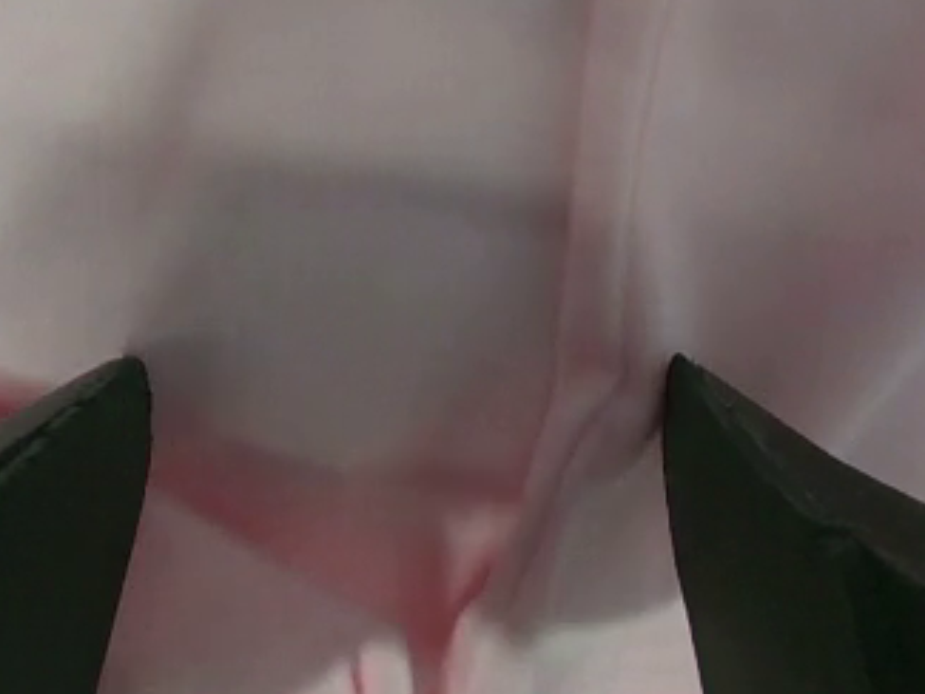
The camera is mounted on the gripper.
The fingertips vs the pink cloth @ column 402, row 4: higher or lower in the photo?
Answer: Lower
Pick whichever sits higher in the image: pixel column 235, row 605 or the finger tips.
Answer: The finger tips
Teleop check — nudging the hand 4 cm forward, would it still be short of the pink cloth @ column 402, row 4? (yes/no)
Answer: No
